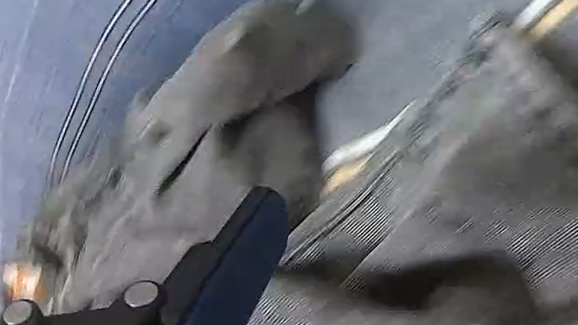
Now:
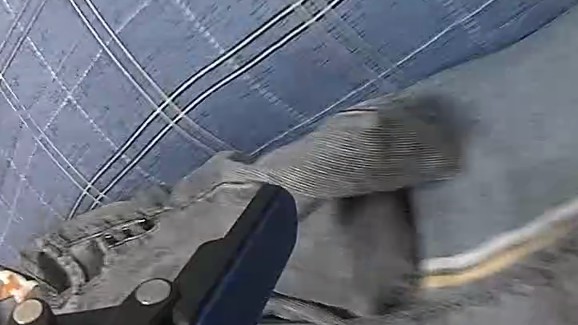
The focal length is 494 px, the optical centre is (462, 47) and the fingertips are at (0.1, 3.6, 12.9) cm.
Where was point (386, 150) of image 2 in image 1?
[263, 58]
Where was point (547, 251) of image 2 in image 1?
[444, 115]
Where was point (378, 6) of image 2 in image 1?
out of view
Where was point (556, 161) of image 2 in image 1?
[453, 21]
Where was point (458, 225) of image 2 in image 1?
[356, 115]
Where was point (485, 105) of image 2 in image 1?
out of view
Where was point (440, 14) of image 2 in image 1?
out of view
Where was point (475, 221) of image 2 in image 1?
[372, 106]
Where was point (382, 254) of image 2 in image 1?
[278, 165]
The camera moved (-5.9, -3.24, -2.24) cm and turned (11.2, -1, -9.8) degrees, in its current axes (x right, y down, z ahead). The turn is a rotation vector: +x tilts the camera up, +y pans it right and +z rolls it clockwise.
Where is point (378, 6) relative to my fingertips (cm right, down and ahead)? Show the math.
Same point in image 1: out of view, so can't triangulate
Depth by eye ≈ 36.7 cm
Right of the camera ≈ -6.4 cm
Down from the camera ≈ -3.1 cm
Offset = (right, down, depth) − fingertips = (-6.4, -3.1, 36.7) − (0.1, 3.6, 12.9) = (-6.5, -6.7, 23.8) cm
Between the fingers? no
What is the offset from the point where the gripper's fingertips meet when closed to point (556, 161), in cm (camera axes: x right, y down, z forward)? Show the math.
Same point in image 1: (453, 21)
Lens distortion: small
With the camera's turn undone = (453, 21) rotated by (-11.2, 1, 9.8) degrees = (458, 117)
Parallax in x = 458 − 556 = -98 px
Pixels from centre = 458 − 462 = -4 px
Depth = (focal length × move right − pixels from centre × move ahead) ÷ parallax = (494 × (-5.9) − (-4) × (-2.24)) ÷ (-98) = (-2914.6 − 8.96) ÷ (-98) = -2923.56 ÷ (-98) = 29.8 cm
Right of the camera ≈ 5.8 cm
Down from the camera ≈ 7.1 cm
Offset = (right, down, depth) − fingertips = (5.8, 7.1, 29.8) − (0.1, 3.6, 12.9) = (5.7, 3.5, 16.9) cm
Between the fingers? no
